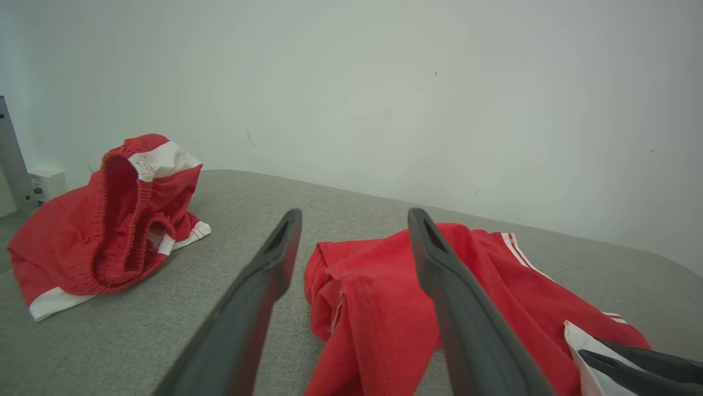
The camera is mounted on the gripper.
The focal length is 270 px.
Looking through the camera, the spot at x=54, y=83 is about 57.6 cm away.
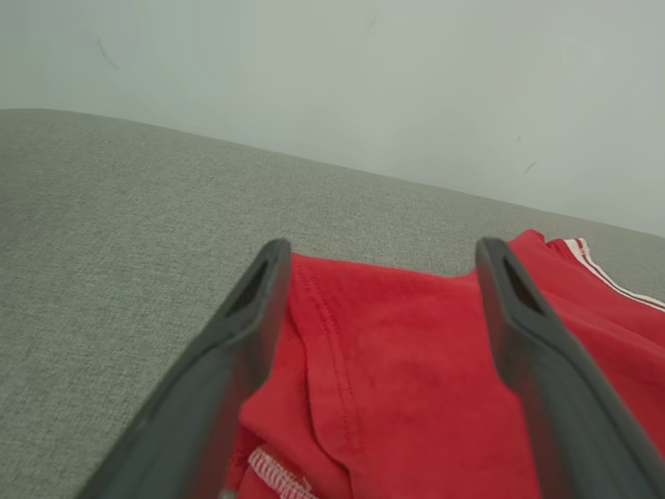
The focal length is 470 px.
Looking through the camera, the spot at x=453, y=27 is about 49.1 cm away.
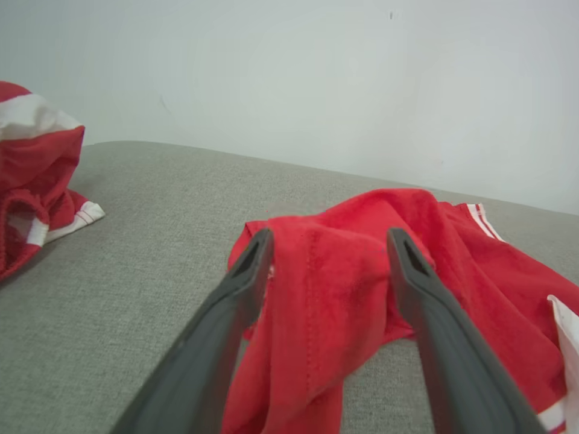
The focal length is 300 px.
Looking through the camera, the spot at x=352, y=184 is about 39.8 cm away.
